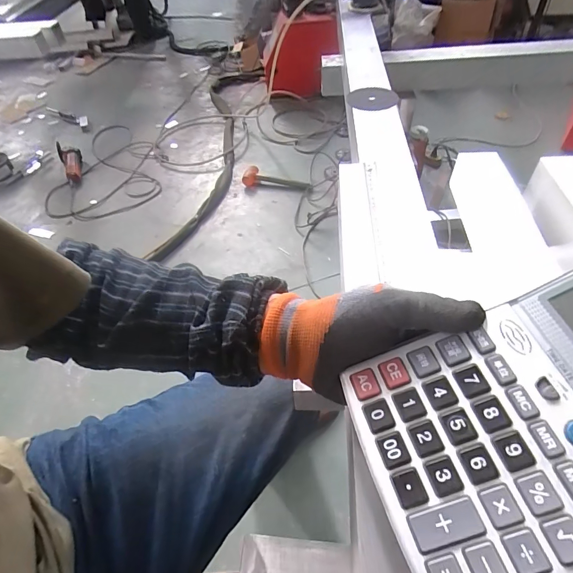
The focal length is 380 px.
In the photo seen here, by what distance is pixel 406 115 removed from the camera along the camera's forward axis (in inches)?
61.53

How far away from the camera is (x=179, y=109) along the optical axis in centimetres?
192.5

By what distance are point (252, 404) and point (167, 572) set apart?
0.185m

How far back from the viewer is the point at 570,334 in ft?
0.789

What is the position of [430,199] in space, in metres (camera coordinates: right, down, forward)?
(0.627, -0.381, 1.675)

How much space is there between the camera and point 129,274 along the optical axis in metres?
0.332

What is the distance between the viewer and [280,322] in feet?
0.946

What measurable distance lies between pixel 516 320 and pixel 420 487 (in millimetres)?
124

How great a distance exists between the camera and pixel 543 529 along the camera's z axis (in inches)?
7.71

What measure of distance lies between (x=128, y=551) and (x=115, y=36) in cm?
255.5

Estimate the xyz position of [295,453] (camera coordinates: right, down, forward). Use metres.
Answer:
(0.021, 0.397, 0.903)

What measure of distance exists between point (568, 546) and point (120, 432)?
0.414 meters

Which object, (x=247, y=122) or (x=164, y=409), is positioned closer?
(x=164, y=409)

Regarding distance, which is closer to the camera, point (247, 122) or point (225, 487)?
point (225, 487)

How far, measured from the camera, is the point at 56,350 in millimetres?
331

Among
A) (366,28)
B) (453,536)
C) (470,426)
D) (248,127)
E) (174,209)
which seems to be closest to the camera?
(453,536)

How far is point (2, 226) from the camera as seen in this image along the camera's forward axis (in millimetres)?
248

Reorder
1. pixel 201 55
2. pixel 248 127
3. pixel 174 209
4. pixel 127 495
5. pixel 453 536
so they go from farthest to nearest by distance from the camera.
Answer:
pixel 201 55
pixel 248 127
pixel 174 209
pixel 127 495
pixel 453 536

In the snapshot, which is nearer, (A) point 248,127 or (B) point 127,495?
(B) point 127,495

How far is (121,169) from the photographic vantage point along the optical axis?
1.631 metres

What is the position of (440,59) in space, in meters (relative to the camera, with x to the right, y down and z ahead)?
(0.534, -0.788, 1.339)

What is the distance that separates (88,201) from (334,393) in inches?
60.56

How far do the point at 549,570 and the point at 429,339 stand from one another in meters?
0.132
